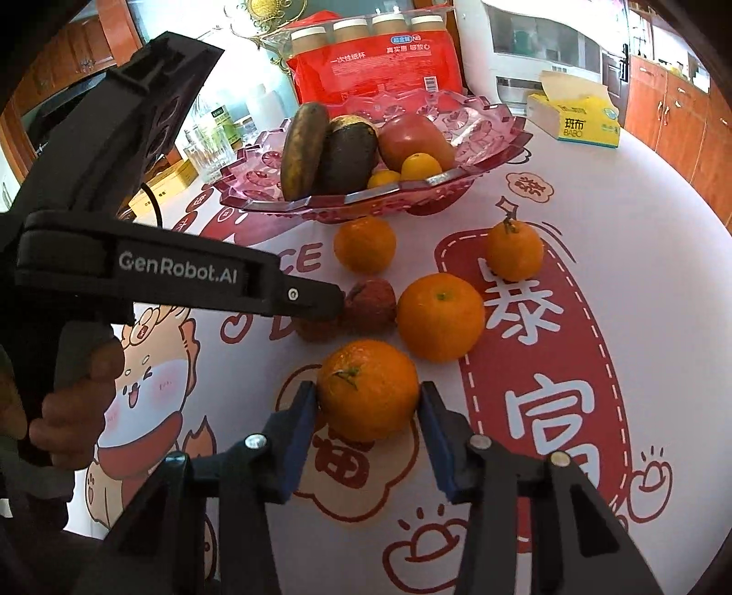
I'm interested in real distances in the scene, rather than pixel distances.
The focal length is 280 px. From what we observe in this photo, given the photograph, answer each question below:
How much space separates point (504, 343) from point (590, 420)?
69mm

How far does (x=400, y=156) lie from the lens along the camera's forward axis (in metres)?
0.199

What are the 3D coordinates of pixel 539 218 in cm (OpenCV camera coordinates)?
(14.3, -8.0, 19.0)

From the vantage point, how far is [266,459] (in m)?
0.070

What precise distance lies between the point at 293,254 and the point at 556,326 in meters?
0.202

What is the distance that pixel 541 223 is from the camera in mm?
187

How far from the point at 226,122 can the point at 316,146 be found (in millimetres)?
450

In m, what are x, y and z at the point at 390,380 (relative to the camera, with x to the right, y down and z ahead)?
(0.009, 0.025, 0.106)

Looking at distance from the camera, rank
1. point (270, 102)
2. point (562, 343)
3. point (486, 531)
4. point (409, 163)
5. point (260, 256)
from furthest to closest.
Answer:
point (270, 102)
point (409, 163)
point (562, 343)
point (260, 256)
point (486, 531)

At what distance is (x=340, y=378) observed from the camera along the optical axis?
108 millimetres

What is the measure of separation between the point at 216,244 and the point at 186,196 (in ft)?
1.685

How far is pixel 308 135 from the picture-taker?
0.539 ft

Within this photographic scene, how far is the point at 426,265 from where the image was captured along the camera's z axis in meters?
0.186

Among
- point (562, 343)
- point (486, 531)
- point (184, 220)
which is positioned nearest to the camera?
point (486, 531)

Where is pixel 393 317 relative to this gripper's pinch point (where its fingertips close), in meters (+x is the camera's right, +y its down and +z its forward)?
(0.013, -0.035, 0.022)

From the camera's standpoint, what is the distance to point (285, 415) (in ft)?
0.298

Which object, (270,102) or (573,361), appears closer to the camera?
(573,361)

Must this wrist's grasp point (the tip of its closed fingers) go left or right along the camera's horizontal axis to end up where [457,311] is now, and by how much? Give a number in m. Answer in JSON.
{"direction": "right", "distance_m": 0.040}

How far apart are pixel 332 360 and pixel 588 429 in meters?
0.137

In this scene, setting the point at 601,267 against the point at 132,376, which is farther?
the point at 132,376

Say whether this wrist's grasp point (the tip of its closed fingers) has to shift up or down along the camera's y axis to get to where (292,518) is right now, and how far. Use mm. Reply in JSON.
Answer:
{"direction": "down", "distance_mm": 68}

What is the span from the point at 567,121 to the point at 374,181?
315 mm

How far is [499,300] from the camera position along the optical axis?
158mm

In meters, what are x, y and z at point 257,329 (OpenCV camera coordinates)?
(-0.077, 0.010, 0.186)

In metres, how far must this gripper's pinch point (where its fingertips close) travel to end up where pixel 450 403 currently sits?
0.042

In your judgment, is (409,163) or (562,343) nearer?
(562,343)

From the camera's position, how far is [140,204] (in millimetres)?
442
